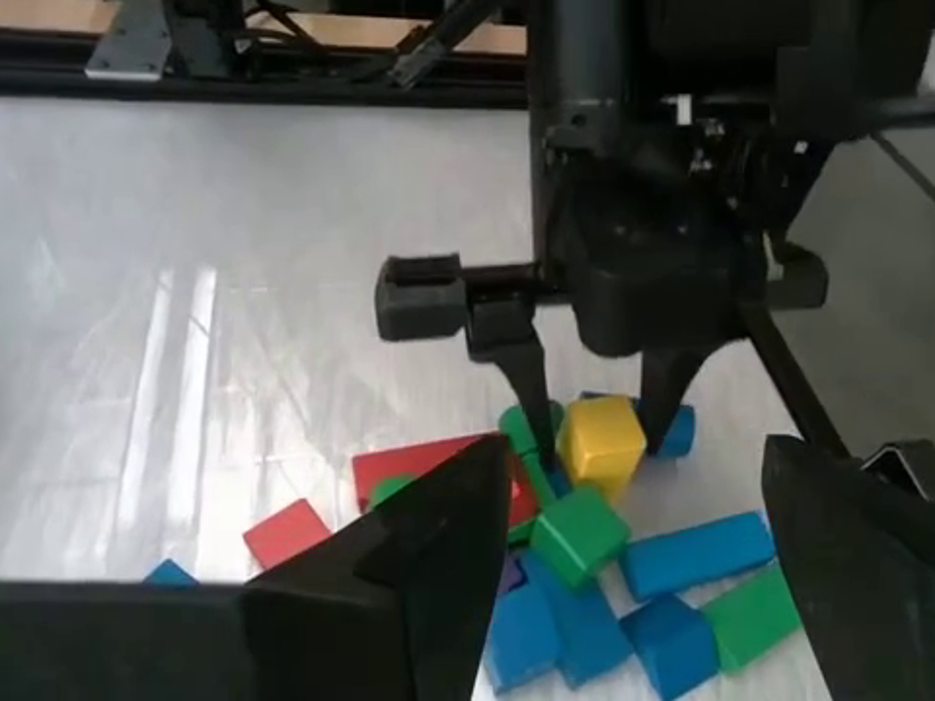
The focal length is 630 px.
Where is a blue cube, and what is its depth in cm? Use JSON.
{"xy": [669, 631], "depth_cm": 27.7}
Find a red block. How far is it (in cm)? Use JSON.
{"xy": [293, 528], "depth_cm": 27.7}
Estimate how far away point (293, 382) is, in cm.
34.5
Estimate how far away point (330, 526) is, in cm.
29.7
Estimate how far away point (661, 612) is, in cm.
28.5
